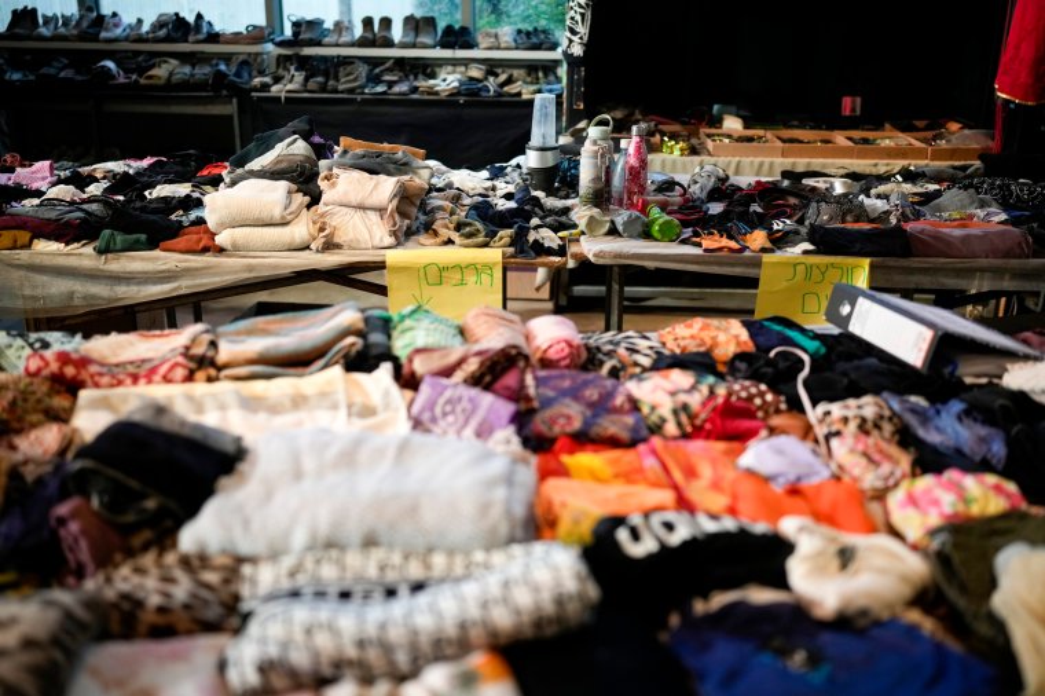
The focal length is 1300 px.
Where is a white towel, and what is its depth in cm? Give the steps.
Location: (365, 497)
Edges: (183, 527), (532, 488)
Size in pixels = √((532 - 183)² + (527 - 488)²) = 351 px
True size ≈ 47.7 cm
Distance = focal length × true size / size in pixels = 1300 × 47.7 / 351 = 176.7 cm
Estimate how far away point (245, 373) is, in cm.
213.6
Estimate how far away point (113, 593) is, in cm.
168.0
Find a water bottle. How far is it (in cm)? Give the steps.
Location: (607, 151)
Edges: (600, 114), (608, 205)
Size in pixels = √((608 - 600)² + (205 - 114)²) = 91 px
True size ≈ 22.3 cm
Distance = focal length × true size / size in pixels = 1300 × 22.3 / 91 = 318.6 cm
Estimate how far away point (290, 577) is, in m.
1.692
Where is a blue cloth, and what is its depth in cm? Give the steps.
Location: (952, 428)
Edges: (882, 396), (1008, 454)
Size in pixels = √((1008 - 882)² + (454 - 396)²) = 139 px
True size ≈ 21.4 cm
Distance = focal length × true size / size in pixels = 1300 × 21.4 / 139 = 200.1 cm
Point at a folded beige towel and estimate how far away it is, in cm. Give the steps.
Location: (253, 204)
Edges: (204, 212), (307, 198)
Size in pixels = √((307 - 204)² + (212 - 198)²) = 104 px
True size ≈ 24.3 cm
Distance = focal length × true size / size in pixels = 1300 × 24.3 / 104 = 303.8 cm
